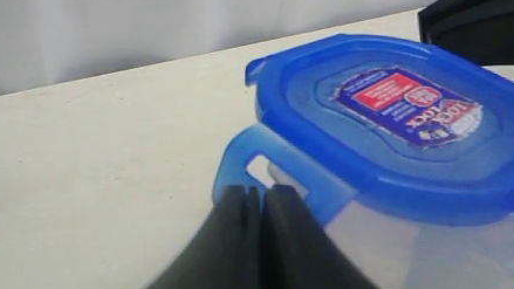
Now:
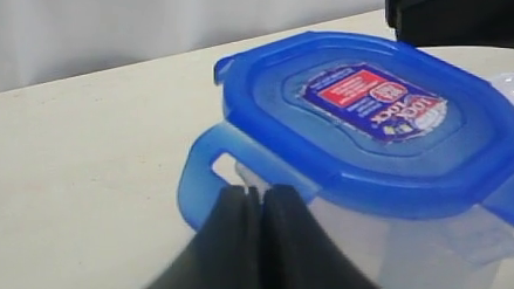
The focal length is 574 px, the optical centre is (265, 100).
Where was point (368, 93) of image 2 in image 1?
[402, 96]
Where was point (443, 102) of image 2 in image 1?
[478, 107]
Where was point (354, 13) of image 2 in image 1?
[378, 15]
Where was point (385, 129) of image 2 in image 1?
[421, 133]
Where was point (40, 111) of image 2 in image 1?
[65, 110]
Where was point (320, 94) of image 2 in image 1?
[353, 97]
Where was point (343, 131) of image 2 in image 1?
[378, 135]
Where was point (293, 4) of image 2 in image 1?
[316, 6]
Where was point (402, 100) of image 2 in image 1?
[437, 104]
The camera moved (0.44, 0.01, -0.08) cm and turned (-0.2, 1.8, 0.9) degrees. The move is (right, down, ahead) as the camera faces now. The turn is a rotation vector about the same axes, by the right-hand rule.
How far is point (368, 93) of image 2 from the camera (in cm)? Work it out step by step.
In image 1: (402, 96)
Lens distortion: small
Corrected for the turn = (402, 96) rotated by (0.2, -1.8, -0.9) degrees = (383, 92)
Shift in x = 383 - 368 = 15 px
Pixels from centre = 383 - 265 = 118 px
Depth = (focal length · move right - pixels from centre · move ahead) / shift = (574 · 0.44 - 118 · (-0.08)) / 15 = (252.56 - (-9.44)) / 15 = 262 / 15 = 17.5 cm
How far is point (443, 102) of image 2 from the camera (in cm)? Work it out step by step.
In image 1: (478, 107)
Lens distortion: small
Corrected for the turn = (478, 107) rotated by (0.2, -1.8, -0.9) degrees = (458, 102)
Shift in x = 458 - 443 = 15 px
Pixels from centre = 458 - 265 = 193 px
Depth = (focal length · move right - pixels from centre · move ahead) / shift = (574 · 0.44 - 193 · (-0.08)) / 15 = (252.56 - (-15.44)) / 15 = 268 / 15 = 17.9 cm
